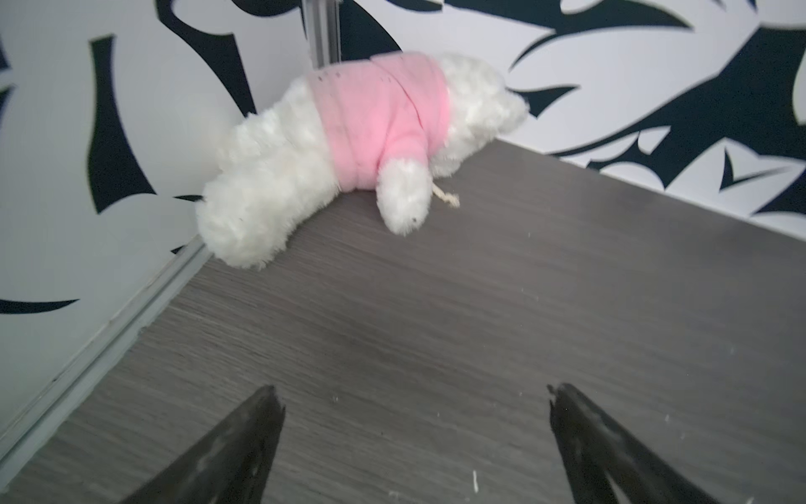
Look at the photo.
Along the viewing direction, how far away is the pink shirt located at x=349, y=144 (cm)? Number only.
23.4
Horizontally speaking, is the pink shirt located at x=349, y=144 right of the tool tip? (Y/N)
N.
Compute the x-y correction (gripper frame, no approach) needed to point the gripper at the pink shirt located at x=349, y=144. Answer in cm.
5.1 left / 5.0 up
